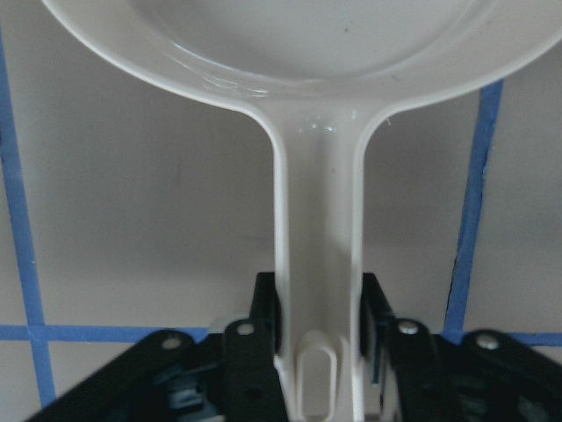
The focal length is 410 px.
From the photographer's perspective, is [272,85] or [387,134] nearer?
[272,85]

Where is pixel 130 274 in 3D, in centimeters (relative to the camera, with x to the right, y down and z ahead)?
(-8.4, 3.5, 22.1)

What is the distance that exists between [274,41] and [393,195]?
98 mm

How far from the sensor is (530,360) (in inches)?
3.83

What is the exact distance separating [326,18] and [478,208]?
12.6 centimetres

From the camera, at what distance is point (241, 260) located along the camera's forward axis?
0.22 m

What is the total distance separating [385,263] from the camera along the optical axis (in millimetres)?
220

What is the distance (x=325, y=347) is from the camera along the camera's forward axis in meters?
0.14

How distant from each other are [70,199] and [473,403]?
203 mm

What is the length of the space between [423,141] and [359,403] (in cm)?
13.3

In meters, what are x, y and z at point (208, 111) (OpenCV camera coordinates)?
(-0.039, -0.050, 0.206)

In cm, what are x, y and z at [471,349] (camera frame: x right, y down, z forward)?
(4.7, 3.5, 10.2)

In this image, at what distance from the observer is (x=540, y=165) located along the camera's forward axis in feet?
0.70

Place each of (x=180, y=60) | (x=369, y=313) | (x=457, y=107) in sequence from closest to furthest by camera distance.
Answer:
(x=369, y=313) < (x=180, y=60) < (x=457, y=107)

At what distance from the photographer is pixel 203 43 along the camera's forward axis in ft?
0.59

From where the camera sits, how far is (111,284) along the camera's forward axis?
22.2 centimetres

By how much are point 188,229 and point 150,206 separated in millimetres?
23

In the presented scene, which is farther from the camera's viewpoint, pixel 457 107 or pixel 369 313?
pixel 457 107

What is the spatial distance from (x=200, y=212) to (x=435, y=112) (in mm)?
132

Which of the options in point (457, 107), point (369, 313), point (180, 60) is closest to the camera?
point (369, 313)

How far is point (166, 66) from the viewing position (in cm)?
15.4

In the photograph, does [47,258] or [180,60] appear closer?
[180,60]

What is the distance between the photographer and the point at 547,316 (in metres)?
0.23
